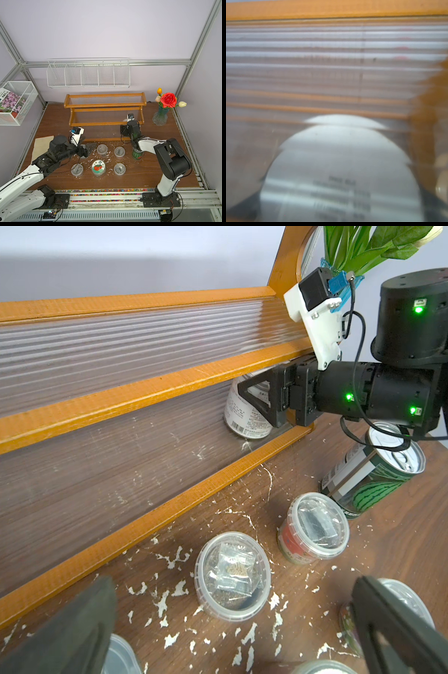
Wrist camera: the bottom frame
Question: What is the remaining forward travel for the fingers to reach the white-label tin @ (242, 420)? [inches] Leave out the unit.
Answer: 11.0

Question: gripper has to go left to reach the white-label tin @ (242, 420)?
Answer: no

